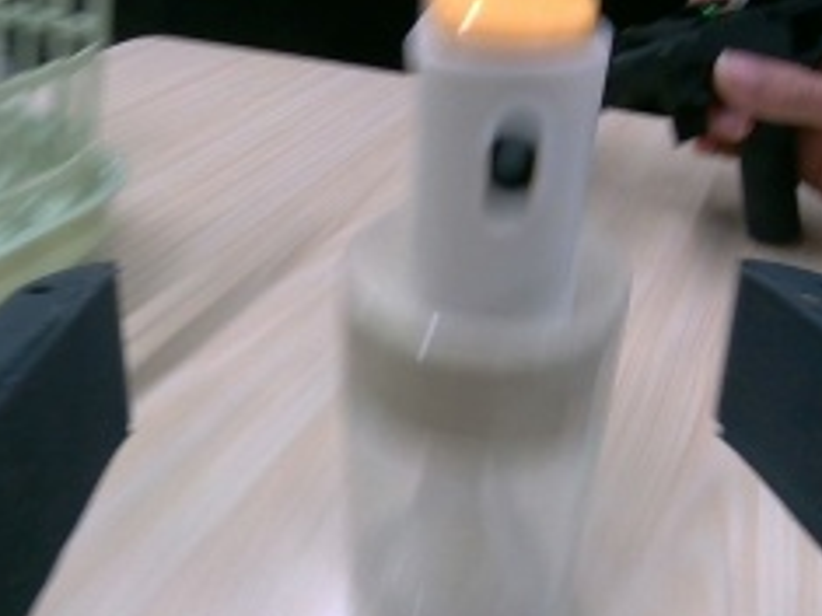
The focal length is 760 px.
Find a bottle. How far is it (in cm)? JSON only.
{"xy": [491, 281], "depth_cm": 13.5}
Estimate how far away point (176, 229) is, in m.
0.386
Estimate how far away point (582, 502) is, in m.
0.176
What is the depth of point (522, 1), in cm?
11.8
